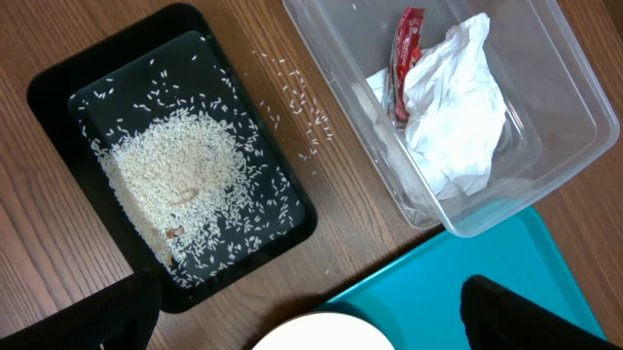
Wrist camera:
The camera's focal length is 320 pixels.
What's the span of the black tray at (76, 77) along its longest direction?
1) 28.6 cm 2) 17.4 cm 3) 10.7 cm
1
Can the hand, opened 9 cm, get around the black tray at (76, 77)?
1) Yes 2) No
2
